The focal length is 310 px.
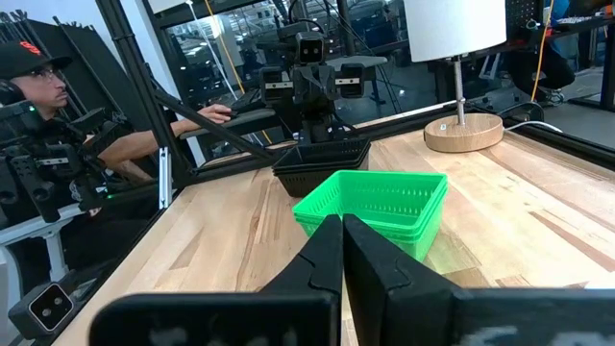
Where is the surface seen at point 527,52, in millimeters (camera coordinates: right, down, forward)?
(1759, -1006, 2569)

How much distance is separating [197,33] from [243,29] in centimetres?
52.7

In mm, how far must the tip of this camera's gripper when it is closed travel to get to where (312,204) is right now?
268

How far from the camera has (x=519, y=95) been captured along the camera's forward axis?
2.891 meters

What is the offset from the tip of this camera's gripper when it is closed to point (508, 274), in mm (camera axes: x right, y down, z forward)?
(173, 78, 184)

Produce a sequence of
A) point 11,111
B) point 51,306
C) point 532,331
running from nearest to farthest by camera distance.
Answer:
1. point 532,331
2. point 51,306
3. point 11,111

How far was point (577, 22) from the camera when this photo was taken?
221.9 cm

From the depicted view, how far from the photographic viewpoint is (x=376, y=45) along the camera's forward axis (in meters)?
3.411

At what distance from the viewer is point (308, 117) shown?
730 millimetres

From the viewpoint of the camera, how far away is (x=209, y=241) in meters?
0.486

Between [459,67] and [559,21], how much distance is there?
8.297 ft

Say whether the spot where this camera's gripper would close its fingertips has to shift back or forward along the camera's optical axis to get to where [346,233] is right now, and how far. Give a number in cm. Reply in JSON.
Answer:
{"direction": "back", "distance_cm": 2.1}

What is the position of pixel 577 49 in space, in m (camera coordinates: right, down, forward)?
(2.905, -1.376, 3.432)

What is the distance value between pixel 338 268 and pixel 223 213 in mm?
536

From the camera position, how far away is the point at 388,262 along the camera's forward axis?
0.069 metres

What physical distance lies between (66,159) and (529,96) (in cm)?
340.1

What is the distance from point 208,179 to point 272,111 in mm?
449

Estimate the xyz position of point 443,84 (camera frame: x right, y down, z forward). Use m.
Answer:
(1.102, -0.769, 2.678)

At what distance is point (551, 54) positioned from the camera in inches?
110.78

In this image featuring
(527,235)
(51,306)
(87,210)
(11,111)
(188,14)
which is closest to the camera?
(527,235)

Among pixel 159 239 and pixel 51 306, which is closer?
pixel 51 306

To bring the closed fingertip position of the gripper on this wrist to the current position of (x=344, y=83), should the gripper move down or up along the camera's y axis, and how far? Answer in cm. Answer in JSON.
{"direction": "up", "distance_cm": 18.8}

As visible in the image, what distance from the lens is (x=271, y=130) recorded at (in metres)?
1.146

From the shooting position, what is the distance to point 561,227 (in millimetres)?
332

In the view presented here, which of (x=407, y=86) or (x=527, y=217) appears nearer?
(x=527, y=217)

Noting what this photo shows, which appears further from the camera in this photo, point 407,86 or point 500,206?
point 407,86

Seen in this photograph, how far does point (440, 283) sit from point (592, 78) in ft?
14.563
